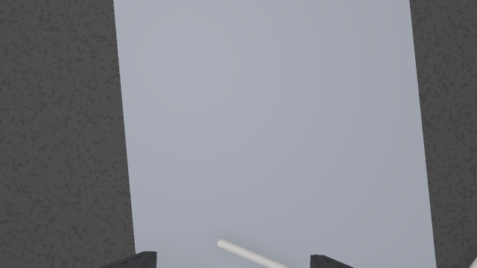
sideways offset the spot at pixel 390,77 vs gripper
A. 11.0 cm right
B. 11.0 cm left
A

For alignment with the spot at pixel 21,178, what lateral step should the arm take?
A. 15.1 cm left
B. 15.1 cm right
A

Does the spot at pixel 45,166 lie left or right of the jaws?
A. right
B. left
B

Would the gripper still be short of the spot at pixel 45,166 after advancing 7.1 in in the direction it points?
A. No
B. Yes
A

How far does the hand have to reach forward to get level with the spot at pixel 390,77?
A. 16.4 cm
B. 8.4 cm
B

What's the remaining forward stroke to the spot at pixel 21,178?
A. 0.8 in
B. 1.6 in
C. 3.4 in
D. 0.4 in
C

